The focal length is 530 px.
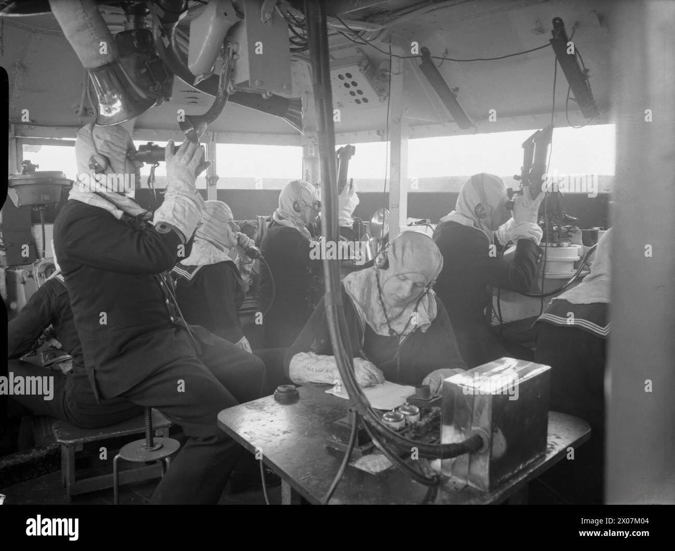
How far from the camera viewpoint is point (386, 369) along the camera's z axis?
209cm

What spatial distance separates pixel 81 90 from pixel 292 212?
1.69m

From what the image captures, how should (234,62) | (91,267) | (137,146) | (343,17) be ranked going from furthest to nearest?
1. (343,17)
2. (137,146)
3. (91,267)
4. (234,62)

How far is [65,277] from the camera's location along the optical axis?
1786 millimetres

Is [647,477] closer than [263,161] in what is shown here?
Yes

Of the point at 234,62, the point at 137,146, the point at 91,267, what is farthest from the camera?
the point at 137,146

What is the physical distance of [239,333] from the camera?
2930mm

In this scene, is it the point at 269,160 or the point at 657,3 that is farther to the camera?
the point at 269,160

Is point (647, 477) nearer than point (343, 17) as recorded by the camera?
Yes

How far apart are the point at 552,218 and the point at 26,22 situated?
3295 millimetres

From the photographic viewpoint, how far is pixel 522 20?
2.75m

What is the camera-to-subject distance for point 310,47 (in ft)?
3.21

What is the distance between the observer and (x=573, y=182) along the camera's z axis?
11.0 feet

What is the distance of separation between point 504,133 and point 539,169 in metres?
0.75

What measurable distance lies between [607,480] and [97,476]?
6.68 feet

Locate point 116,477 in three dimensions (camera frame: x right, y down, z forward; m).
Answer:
(-0.77, 0.70, 1.83)

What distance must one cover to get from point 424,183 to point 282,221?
1333 millimetres

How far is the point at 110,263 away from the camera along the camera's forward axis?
1.69m

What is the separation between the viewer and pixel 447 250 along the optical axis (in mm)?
2836

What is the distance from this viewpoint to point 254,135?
4648 millimetres

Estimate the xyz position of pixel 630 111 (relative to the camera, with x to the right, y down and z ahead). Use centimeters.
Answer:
(62, -35, 111)

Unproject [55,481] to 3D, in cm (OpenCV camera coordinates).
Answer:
(-131, 96, 245)

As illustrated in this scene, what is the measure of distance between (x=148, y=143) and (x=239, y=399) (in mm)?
1090
